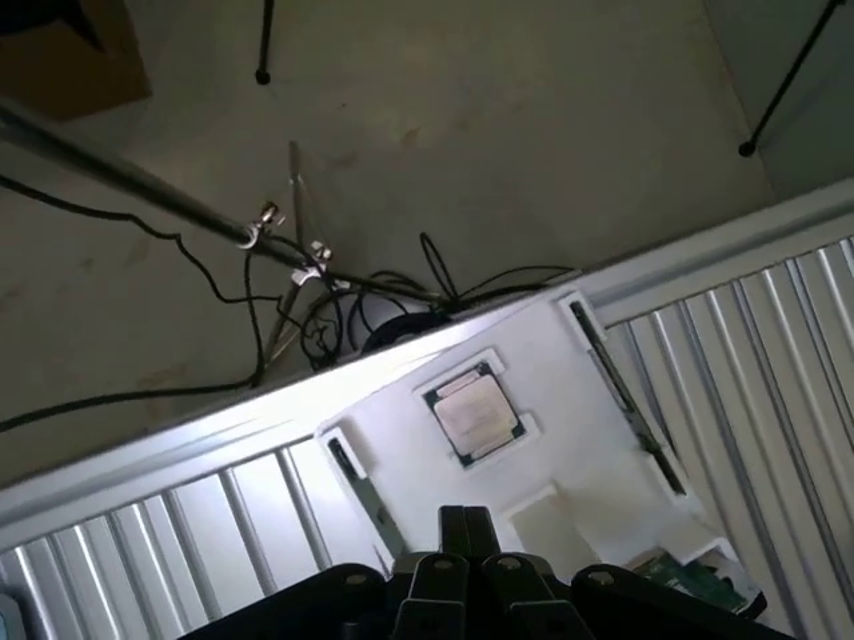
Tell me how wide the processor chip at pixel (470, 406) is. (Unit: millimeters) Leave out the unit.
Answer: 44
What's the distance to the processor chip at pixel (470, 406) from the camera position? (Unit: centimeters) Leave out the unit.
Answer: 32.4
